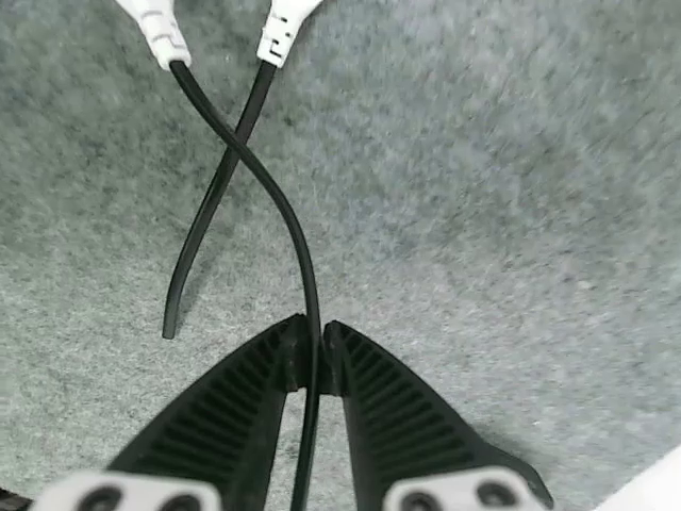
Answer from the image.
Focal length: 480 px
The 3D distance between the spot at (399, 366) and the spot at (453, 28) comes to 5.3 inches.
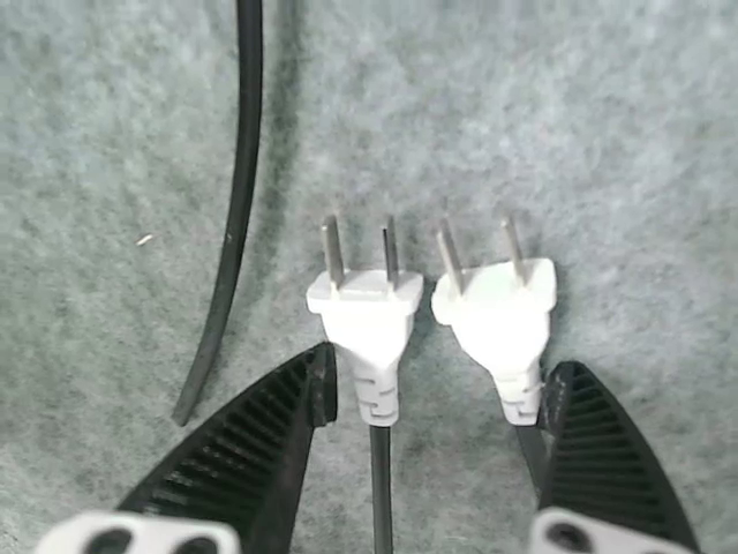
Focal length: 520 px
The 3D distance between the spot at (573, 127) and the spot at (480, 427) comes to 3.0 inches.
